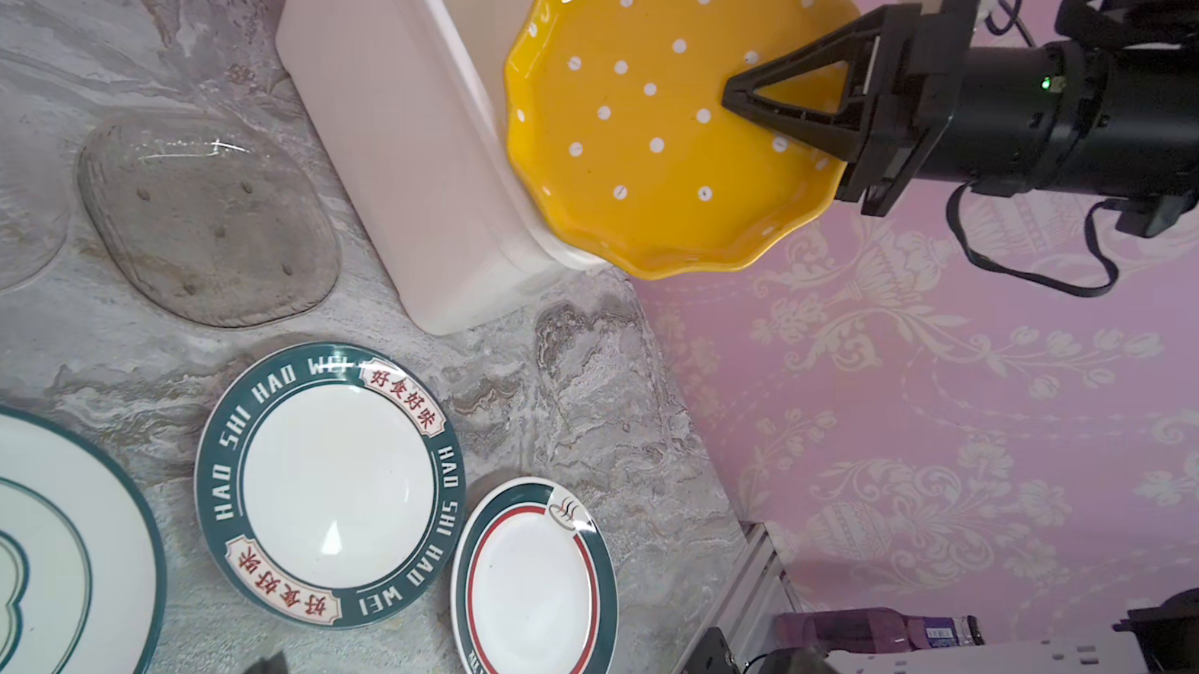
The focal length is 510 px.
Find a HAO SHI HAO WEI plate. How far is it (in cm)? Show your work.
Position in the image: (327, 476)
Edges: (310, 623), (349, 344)
Size in the image = √((349 - 310)² + (623 - 344)²) = 282 px
Physical size ≈ 17.7 cm
Depth = focal length × physical size / size in the image = 510 × 17.7 / 282 = 32.0 cm
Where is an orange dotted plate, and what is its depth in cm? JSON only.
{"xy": [662, 184], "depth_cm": 30.2}
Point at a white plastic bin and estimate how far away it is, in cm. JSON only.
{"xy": [403, 16], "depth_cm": 31.3}
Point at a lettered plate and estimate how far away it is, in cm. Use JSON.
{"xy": [536, 605], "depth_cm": 43.5}
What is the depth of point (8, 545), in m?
0.24
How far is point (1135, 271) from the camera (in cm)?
47.1
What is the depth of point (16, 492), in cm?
24.6
